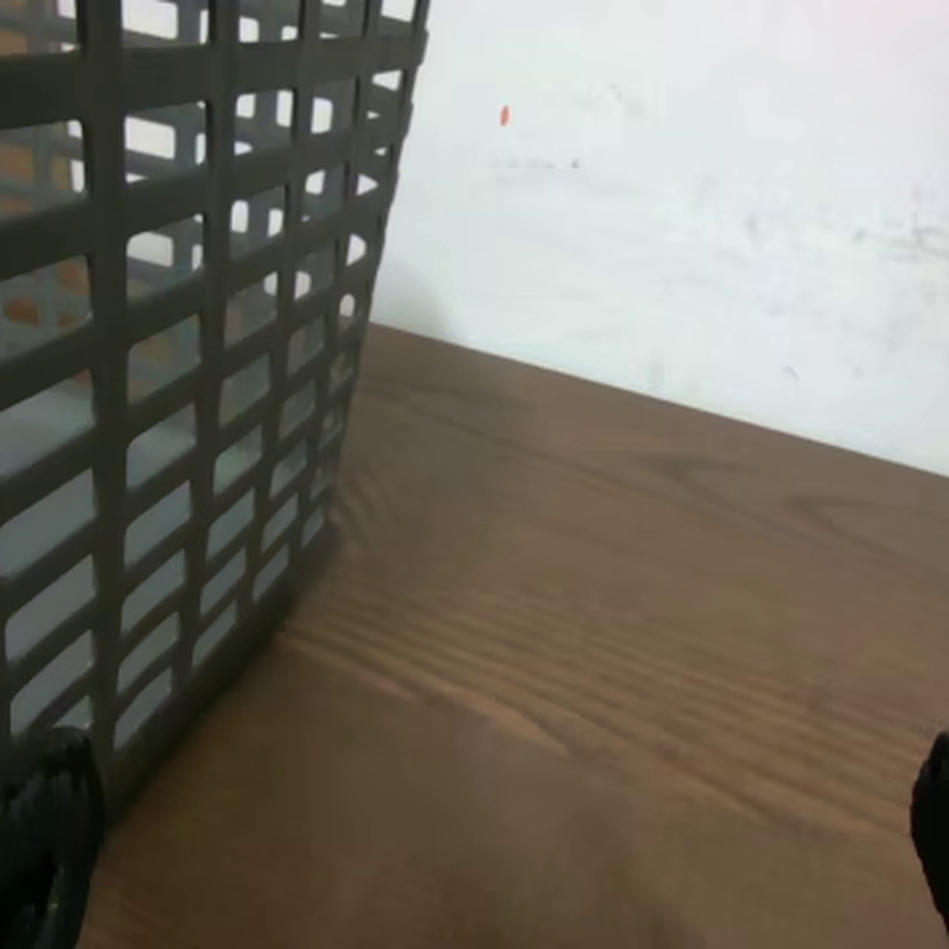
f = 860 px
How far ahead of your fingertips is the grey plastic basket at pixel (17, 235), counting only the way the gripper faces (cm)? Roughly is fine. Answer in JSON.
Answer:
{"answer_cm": 7}
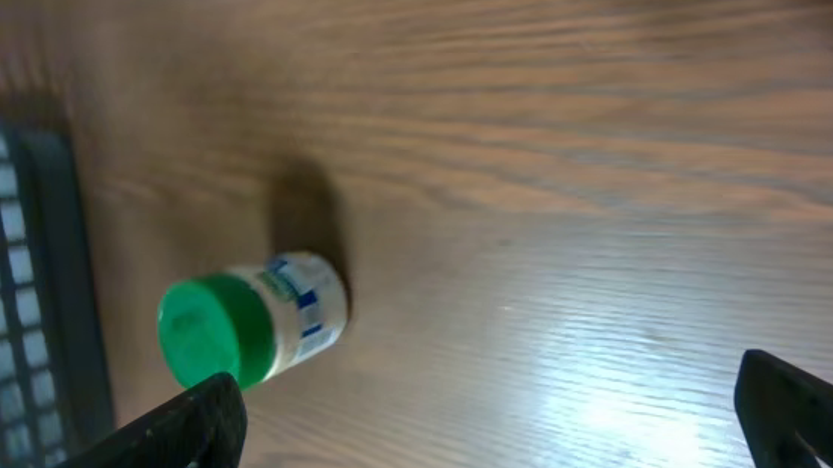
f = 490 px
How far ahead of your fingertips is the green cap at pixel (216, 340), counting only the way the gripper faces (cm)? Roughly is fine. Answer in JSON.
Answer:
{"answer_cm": 13}
